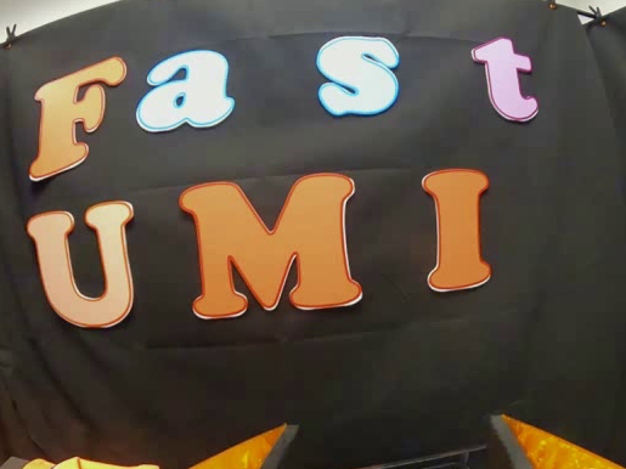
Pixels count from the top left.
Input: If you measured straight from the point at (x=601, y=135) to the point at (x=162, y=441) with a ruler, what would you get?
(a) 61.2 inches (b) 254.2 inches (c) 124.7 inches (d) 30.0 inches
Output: (a) 61.2 inches
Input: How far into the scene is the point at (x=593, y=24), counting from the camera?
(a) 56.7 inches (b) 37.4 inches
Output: (b) 37.4 inches
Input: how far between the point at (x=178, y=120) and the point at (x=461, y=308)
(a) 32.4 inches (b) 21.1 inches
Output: (a) 32.4 inches
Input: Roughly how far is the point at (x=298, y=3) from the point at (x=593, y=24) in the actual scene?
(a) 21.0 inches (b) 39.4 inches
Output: (b) 39.4 inches
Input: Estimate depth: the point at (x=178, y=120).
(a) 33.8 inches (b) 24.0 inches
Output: (a) 33.8 inches
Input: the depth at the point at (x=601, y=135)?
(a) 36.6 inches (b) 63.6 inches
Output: (a) 36.6 inches
